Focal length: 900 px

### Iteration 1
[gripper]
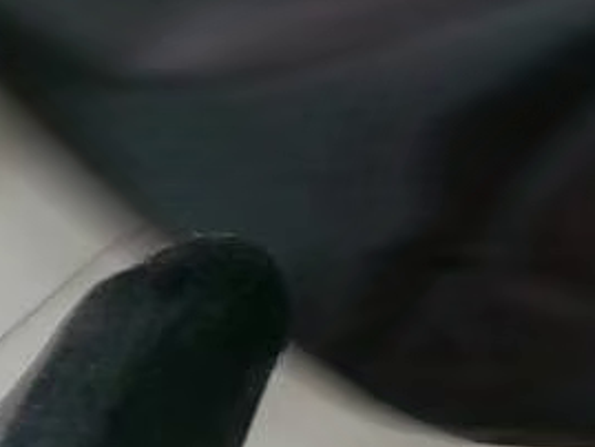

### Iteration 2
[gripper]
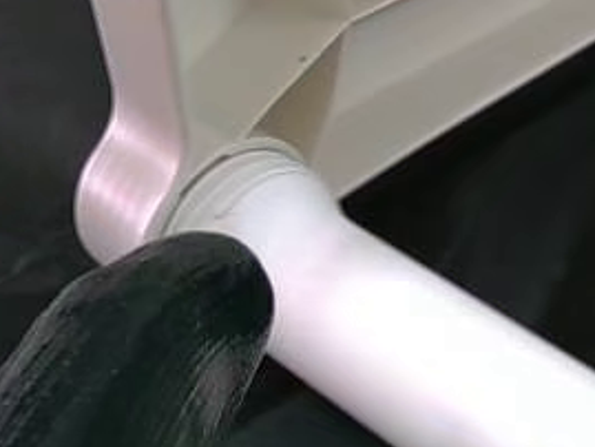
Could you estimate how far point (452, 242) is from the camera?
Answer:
28.0cm or so.
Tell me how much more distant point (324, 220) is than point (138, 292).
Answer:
Approximately 13.7cm.
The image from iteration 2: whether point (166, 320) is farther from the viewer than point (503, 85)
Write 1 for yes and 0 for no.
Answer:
0
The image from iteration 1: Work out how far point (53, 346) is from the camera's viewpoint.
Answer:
7.5cm from the camera.
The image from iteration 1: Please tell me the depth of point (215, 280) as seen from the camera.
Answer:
About 8.4cm.
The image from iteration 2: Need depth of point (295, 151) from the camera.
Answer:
Looks like 23.5cm.
